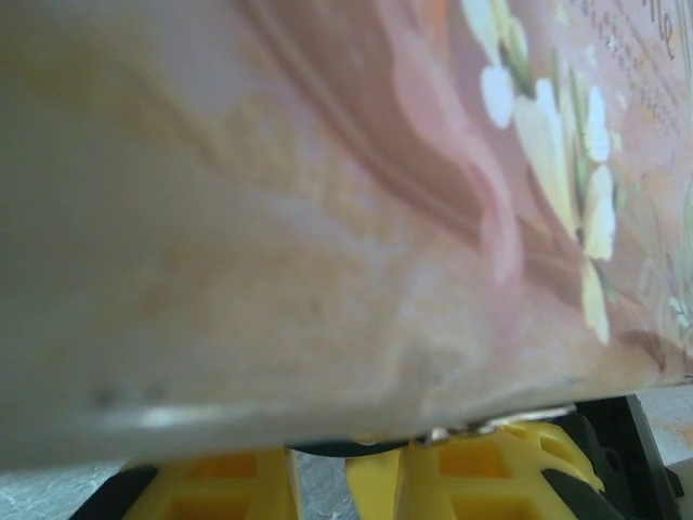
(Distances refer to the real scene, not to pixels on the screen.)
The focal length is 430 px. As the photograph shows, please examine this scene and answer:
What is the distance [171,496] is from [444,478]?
38 mm

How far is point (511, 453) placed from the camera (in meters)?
0.067

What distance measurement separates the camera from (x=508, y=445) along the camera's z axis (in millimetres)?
69

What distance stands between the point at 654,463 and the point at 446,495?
4.53 inches

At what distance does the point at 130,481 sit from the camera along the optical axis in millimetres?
59

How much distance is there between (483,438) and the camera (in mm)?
72

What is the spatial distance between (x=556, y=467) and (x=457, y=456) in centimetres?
1.4

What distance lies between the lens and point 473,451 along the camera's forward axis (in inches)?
2.69

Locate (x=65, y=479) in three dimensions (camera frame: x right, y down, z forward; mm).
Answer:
(-81, 65, 125)

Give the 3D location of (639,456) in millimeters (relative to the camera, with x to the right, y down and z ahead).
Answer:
(93, 61, 131)

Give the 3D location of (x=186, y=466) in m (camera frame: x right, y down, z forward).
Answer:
(-0.023, 0.030, 0.063)

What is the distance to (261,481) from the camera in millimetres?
60

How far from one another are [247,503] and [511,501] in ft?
0.117

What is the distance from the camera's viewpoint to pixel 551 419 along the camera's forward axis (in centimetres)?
12.6

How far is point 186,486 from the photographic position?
58 mm

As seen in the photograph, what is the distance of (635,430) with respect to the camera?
13.7 centimetres
